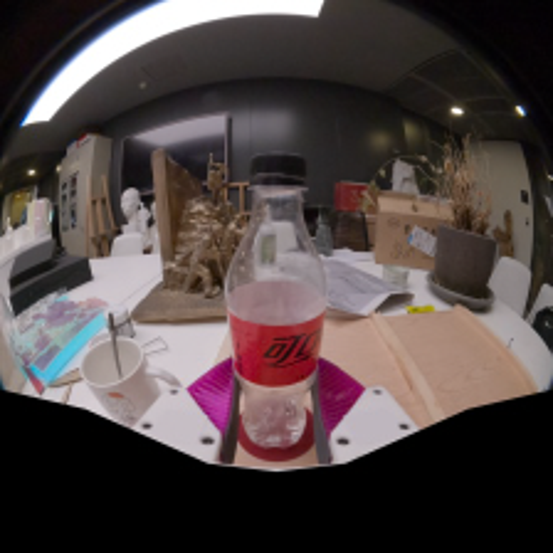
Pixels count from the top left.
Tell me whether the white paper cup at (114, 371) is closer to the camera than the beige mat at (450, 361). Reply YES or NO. YES
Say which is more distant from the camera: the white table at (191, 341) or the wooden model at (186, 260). The wooden model
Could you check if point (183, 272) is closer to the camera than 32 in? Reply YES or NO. YES
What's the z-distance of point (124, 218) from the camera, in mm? 2261 mm
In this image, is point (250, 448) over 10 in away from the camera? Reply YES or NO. NO
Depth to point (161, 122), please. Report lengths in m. 1.888 m
